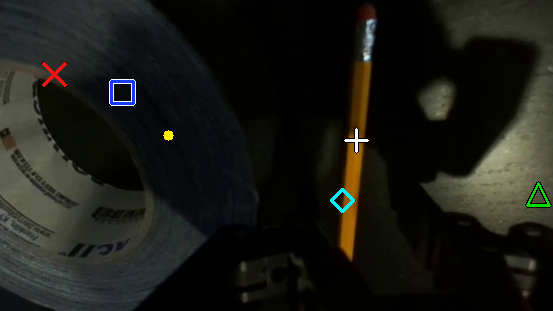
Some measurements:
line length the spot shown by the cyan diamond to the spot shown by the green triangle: 3 inches.
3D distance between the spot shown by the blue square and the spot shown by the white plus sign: 4 inches.
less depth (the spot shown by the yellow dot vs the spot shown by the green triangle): The spot shown by the yellow dot.
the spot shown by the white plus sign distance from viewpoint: 6 inches.
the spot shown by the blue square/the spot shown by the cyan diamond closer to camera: The spot shown by the blue square.
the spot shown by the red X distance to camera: 5 inches.
